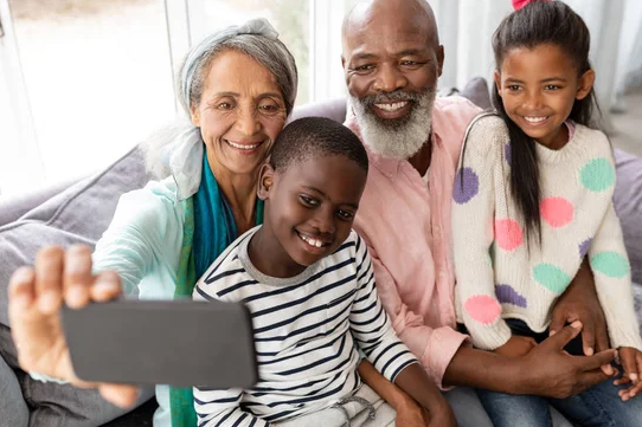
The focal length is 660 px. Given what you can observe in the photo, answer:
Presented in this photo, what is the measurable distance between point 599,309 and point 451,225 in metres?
0.39

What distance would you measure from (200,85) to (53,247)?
0.68m

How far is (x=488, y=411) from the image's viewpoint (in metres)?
1.45

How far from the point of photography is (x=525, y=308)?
1497 millimetres

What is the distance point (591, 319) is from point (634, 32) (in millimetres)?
2997

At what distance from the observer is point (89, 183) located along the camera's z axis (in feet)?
5.21

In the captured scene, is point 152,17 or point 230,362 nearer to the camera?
point 230,362

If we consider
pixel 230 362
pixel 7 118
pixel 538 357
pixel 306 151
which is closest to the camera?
pixel 230 362

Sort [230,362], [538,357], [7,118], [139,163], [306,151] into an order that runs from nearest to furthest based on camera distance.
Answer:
[230,362] < [306,151] < [538,357] < [139,163] < [7,118]

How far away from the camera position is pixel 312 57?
2913mm

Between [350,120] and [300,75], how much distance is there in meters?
1.51

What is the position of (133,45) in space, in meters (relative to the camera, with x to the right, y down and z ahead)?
(-0.74, -0.66, 2.59)

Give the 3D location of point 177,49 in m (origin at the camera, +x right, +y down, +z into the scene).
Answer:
(-0.55, -0.63, 2.52)

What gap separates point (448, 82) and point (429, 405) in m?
2.02

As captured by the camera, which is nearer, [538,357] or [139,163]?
[538,357]

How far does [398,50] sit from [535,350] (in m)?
0.71

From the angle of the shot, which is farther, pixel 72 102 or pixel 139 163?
pixel 72 102

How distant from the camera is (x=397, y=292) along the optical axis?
4.92 feet

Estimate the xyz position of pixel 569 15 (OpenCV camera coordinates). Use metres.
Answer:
(0.51, -0.40, 1.34)

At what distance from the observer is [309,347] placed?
123 centimetres

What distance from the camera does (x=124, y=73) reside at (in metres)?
2.64

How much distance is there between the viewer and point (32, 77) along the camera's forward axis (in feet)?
7.85

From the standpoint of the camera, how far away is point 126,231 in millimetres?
1138
